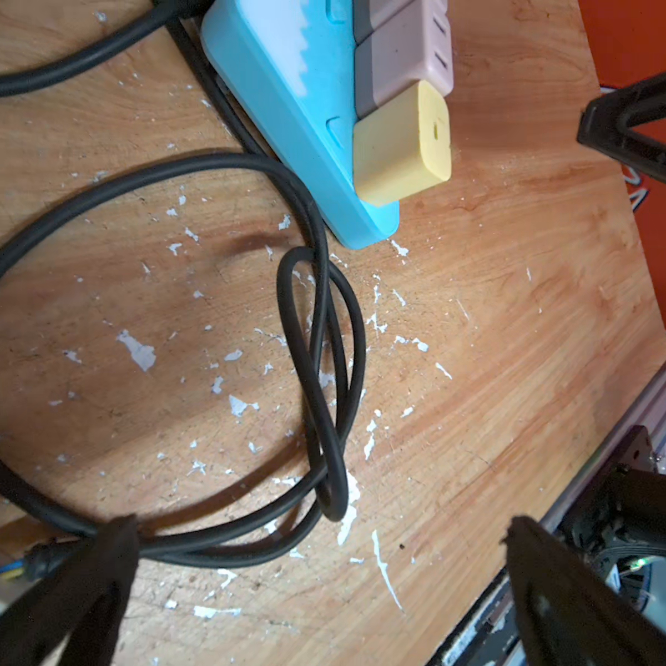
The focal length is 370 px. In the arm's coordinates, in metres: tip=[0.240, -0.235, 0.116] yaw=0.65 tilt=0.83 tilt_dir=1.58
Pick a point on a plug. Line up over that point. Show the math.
Plug: pixel (405, 54)
Where the gripper would land: (203, 467)
Offset right in the picture: about 0.068 m
Offset up in the picture: about 0.185 m
Picture right, in the arm's axes = (cos(yaw), sin(yaw)) = (cos(0.65), sin(0.65)) = (0.796, 0.605)
Picture up, in the arm's axes = (-sin(yaw), cos(yaw)) = (-0.605, 0.796)
Move = offset right * picture right + offset up * picture up = 0.068 * (0.796, 0.605) + 0.185 * (-0.605, 0.796) = (-0.058, 0.188) m
Target = tip + move = (0.240, -0.235) + (-0.058, 0.188) = (0.182, -0.047) m
Distance to move = sqrt((-0.058)^2 + 0.188^2) = 0.197 m
Lined up before moving (within 0.02 m)? 0.197 >= 0.02, so no
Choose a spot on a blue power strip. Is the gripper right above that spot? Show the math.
Blue power strip: pixel (279, 47)
Where the gripper would land: (203, 467)
Offset right in the picture: about 0.012 m
Offset up in the picture: about 0.179 m
Picture right, in the arm's axes = (cos(yaw), sin(yaw)) = (cos(0.65), sin(0.65)) = (0.796, 0.605)
Picture up, in the arm's axes = (-sin(yaw), cos(yaw)) = (-0.605, 0.796)
Move = offset right * picture right + offset up * picture up = 0.012 * (0.796, 0.605) + 0.179 * (-0.605, 0.796) = (-0.099, 0.150) m
Target = tip + move = (0.240, -0.235) + (-0.099, 0.150) = (0.141, -0.085) m
Distance to move = sqrt((-0.099)^2 + 0.150^2) = 0.180 m
Lined up (within 0.02 m)? 0.180 >= 0.02, so no
